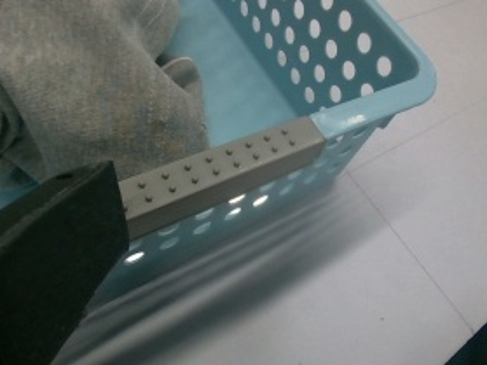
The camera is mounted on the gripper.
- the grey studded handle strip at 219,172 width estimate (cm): 1.5
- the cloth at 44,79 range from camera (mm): 122
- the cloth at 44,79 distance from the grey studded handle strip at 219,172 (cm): 7.1
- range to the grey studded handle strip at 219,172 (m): 0.101
